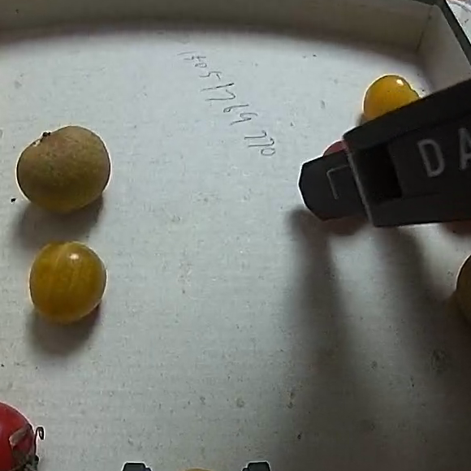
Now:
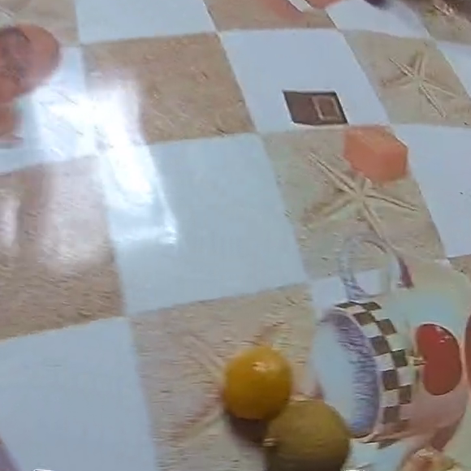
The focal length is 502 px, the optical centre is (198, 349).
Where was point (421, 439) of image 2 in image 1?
out of view
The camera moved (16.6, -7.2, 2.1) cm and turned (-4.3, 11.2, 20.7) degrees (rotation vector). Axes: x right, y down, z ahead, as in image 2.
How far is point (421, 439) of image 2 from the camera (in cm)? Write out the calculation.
In image 1: out of view, so can't triangulate
Depth ≈ 16.1 cm
